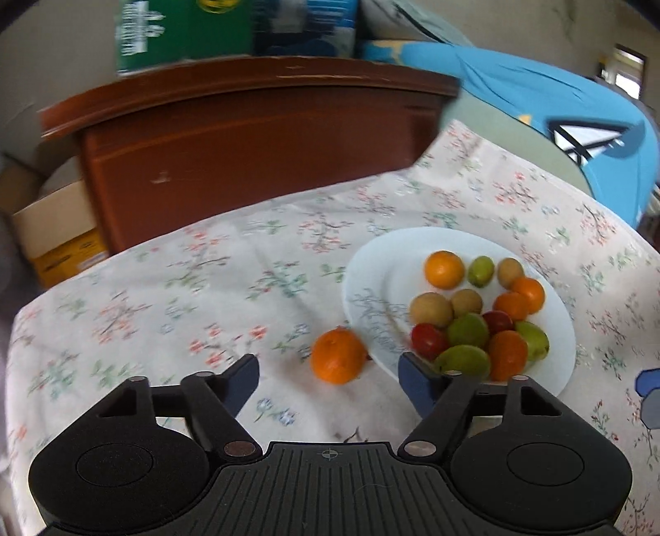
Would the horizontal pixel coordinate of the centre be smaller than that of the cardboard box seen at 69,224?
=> no
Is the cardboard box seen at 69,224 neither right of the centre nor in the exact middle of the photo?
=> yes
